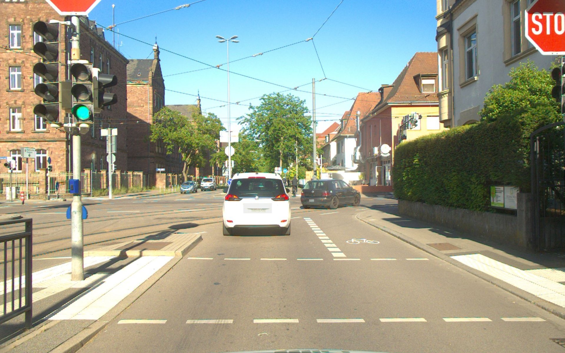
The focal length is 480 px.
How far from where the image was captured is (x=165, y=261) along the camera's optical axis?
27.7 ft

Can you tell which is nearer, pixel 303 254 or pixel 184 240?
pixel 303 254

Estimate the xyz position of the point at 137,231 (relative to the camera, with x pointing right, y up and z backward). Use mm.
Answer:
(-4384, -1614, -13960)

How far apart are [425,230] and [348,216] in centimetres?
612

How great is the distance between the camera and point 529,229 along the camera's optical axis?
903 cm

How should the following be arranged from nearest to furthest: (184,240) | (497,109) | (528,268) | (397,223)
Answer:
(528,268) < (184,240) < (497,109) < (397,223)

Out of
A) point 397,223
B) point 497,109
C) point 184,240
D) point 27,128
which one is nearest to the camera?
point 184,240

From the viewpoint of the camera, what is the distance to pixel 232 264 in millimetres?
8409

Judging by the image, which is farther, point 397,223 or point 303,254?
point 397,223

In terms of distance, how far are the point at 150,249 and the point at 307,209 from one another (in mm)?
13740

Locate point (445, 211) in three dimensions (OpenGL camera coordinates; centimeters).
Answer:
(448, -101, -1340)

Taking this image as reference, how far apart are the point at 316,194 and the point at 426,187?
26.6ft

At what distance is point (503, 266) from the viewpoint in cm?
790

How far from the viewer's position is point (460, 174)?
39.6 ft

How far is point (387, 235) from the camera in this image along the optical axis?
493 inches

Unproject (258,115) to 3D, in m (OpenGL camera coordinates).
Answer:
(-4.77, 9.30, -79.18)

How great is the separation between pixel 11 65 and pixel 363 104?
46.3 meters

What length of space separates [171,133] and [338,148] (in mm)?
27570

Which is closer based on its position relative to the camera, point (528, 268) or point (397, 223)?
point (528, 268)

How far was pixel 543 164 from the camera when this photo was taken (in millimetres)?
9175

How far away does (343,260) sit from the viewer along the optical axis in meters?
8.86

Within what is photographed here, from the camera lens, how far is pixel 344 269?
26.2 ft

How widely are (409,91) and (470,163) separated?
32570mm
